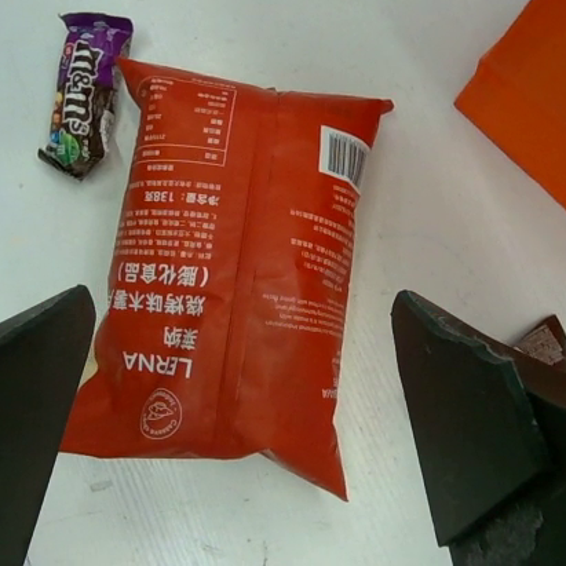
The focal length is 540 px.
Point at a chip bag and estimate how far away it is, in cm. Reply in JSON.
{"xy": [230, 270], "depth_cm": 28.8}
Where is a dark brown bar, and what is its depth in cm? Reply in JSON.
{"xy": [543, 343], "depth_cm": 35.9}
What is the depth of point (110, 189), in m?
0.39
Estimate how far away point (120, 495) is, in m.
0.35
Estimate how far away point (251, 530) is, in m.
0.35
